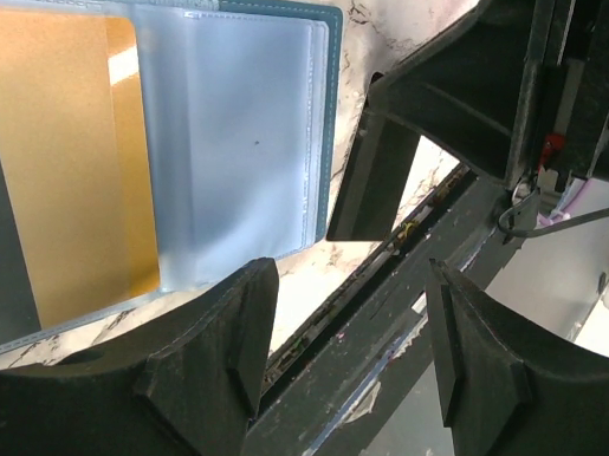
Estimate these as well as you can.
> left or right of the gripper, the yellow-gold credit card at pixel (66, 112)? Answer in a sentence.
The yellow-gold credit card at pixel (66, 112) lies to the gripper's left.
